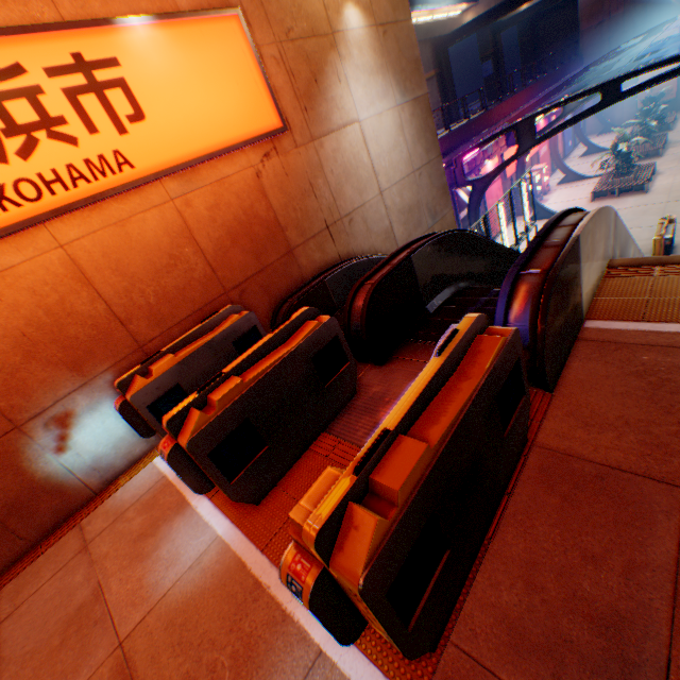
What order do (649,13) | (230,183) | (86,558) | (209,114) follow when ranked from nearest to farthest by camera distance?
(86,558) < (209,114) < (230,183) < (649,13)

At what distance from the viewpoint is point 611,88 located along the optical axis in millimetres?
11820

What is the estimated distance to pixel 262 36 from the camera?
18.1 feet

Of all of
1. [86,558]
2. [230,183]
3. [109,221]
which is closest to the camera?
[86,558]

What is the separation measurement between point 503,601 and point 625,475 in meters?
1.22

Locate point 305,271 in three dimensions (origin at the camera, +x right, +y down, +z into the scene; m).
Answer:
(-0.66, -1.32, 6.54)

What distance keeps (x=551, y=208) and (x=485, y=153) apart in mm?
6681

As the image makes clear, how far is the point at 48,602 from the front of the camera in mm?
3326

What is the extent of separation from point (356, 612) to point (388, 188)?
26.4 feet

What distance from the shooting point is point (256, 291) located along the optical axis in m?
5.85

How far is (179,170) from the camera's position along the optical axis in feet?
15.2

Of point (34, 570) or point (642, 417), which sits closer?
point (642, 417)

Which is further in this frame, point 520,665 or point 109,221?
point 109,221

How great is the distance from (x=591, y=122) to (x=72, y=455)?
48376 mm

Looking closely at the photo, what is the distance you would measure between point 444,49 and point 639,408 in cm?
4134

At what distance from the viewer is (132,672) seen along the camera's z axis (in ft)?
8.21

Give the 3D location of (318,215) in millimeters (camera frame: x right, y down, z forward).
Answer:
(-425, -2435, 6633)

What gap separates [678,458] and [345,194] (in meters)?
6.50

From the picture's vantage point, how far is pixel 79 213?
4.09 meters

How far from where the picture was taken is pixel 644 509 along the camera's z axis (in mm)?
2154

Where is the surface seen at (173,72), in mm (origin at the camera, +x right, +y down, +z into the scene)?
(-2193, -3524, 4484)

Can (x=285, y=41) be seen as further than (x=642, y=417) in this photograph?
Yes

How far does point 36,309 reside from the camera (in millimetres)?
3904
